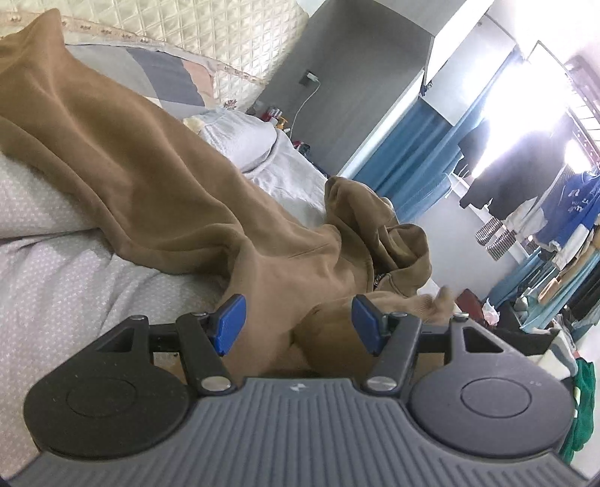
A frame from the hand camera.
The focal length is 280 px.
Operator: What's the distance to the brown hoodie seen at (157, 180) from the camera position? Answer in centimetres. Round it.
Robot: The depth is 30 cm.
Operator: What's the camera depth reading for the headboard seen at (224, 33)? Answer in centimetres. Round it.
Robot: Maybe 69 cm.
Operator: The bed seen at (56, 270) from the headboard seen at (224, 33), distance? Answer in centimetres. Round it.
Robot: Close to 83 cm.
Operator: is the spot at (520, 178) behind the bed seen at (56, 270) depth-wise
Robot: Yes
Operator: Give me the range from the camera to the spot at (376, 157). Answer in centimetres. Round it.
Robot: Roughly 226 cm from the viewpoint.
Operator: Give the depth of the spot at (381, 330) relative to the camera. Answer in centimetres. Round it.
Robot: It's 10 cm away.
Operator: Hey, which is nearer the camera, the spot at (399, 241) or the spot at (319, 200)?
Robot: That would be the spot at (399, 241).
